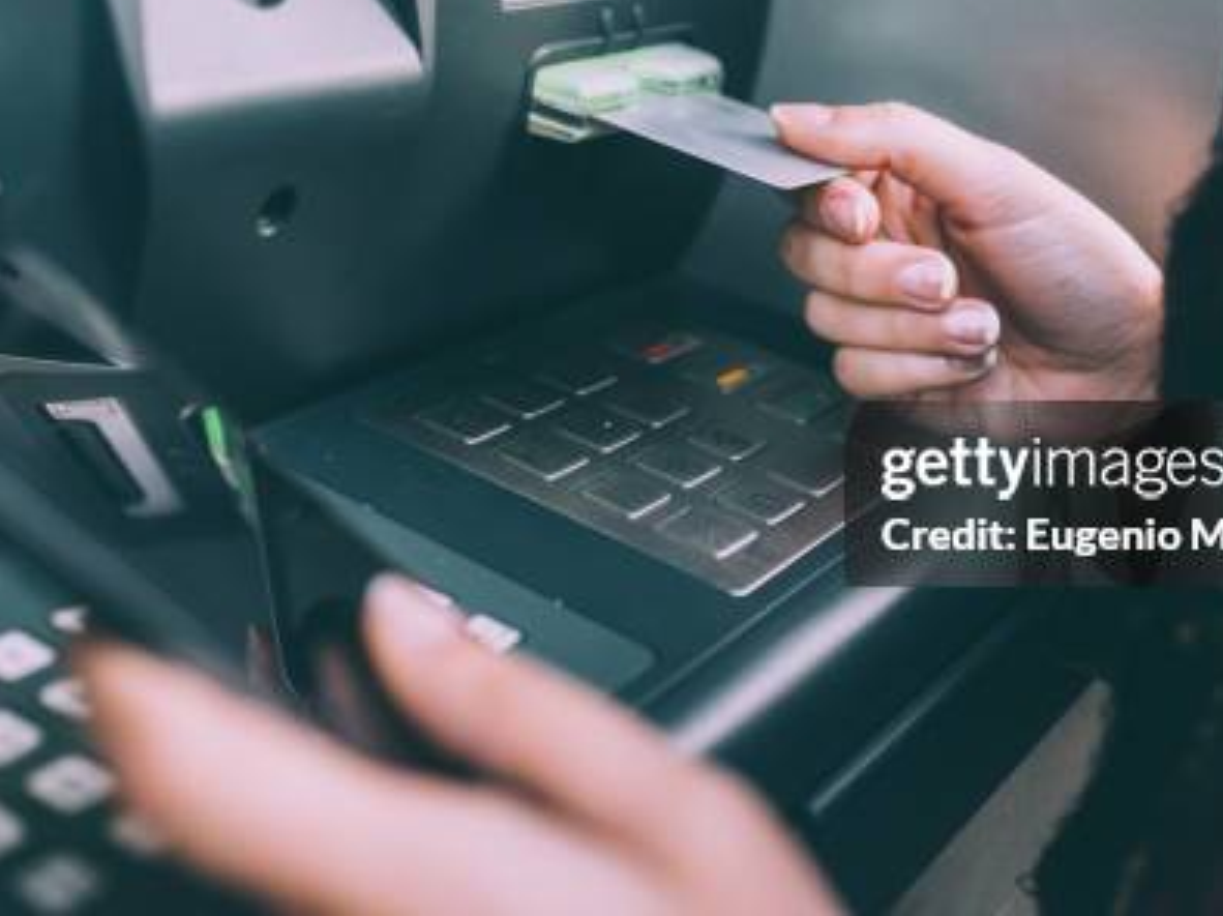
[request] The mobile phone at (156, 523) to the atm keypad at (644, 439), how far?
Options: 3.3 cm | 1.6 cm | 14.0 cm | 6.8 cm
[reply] 14.0 cm
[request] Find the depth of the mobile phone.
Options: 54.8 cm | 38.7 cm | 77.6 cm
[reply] 38.7 cm
